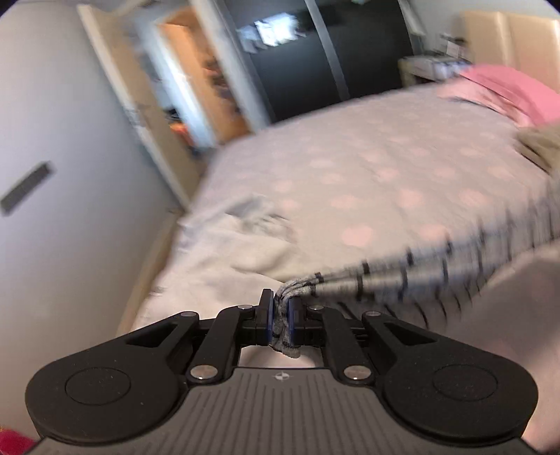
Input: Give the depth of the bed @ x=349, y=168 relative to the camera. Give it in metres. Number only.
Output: 0.819
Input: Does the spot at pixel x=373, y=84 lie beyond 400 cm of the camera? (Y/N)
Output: N
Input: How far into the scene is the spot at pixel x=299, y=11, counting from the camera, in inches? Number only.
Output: 64.8
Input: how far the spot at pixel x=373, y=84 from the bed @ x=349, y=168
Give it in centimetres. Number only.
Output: 184.0
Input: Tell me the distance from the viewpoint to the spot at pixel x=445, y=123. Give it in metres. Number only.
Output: 0.861
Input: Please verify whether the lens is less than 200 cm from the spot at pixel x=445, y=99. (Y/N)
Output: Y
